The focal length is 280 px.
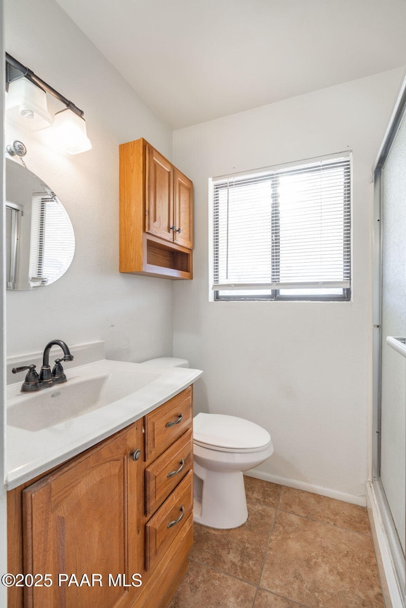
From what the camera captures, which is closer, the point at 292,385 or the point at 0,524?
the point at 0,524

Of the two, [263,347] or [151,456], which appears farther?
[263,347]

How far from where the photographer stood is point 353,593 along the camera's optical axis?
45.4 inches

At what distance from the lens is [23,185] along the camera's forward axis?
42.3 inches

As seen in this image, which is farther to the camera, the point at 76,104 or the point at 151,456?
the point at 76,104

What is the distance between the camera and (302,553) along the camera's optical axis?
1.34 meters

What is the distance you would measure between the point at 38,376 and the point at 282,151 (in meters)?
1.93

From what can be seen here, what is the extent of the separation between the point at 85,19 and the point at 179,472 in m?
2.12

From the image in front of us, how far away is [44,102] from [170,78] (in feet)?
3.16

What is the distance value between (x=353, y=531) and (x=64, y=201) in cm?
221

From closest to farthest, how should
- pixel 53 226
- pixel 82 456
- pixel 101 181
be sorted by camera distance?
pixel 82 456, pixel 53 226, pixel 101 181

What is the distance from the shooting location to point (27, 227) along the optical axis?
111 cm

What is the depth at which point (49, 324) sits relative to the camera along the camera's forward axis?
3.93ft

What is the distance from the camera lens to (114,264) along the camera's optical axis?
1575 mm

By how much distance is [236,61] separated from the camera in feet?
5.12

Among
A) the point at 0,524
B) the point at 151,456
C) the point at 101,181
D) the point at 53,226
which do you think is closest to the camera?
the point at 0,524

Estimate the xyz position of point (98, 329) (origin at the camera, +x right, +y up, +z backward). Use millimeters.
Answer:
(-555, -137, -1477)

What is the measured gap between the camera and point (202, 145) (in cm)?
212

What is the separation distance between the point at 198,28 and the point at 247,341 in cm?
176

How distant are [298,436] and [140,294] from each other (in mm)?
1400

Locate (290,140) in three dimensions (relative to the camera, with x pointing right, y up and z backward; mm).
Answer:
(582, 1095, -1853)

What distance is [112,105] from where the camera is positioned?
62.0 inches

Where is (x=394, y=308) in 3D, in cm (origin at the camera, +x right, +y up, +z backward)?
(86, -2, -125)
